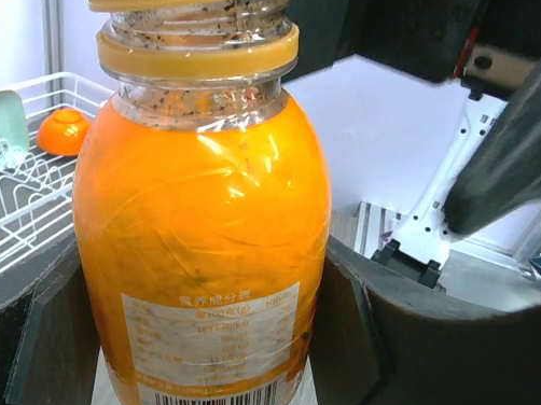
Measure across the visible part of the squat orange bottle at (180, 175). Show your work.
Real span ≈ 5.4 cm
Opposite edges: (77, 175), (327, 175)
Apparent span = 327 - 77 = 250 px
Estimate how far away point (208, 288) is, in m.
0.08
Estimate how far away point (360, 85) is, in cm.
73.8
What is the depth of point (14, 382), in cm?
7.2
